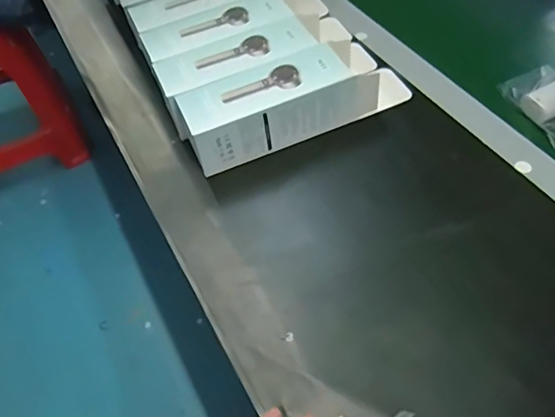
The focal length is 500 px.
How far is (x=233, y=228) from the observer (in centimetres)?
45.4

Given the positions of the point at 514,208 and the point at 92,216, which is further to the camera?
the point at 92,216

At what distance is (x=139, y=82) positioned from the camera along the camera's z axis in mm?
607

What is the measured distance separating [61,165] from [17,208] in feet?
0.59

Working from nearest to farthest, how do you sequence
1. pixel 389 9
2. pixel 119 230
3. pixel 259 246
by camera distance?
pixel 259 246
pixel 389 9
pixel 119 230

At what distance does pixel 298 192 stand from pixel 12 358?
3.696ft

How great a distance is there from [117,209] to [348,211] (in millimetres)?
1116

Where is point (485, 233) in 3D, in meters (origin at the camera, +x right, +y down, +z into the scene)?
(0.171, 0.021, 0.410)

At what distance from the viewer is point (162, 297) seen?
3.990 ft

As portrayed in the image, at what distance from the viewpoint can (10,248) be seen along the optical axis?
1.38m

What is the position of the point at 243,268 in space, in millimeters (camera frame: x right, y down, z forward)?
(-29, 51, 422)

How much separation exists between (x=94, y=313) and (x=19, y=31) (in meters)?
0.75

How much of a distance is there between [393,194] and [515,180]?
10.5 cm

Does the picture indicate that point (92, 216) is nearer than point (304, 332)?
No

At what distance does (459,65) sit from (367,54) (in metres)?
0.50

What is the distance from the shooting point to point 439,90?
0.56 metres

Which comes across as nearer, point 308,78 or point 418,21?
point 308,78

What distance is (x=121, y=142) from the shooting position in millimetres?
531

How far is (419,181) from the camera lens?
45.1 cm

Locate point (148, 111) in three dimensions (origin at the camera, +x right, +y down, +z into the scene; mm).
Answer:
(-147, -110, 567)

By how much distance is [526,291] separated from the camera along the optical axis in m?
0.37

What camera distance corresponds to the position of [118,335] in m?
1.21

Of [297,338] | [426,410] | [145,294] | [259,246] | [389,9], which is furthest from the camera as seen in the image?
[145,294]
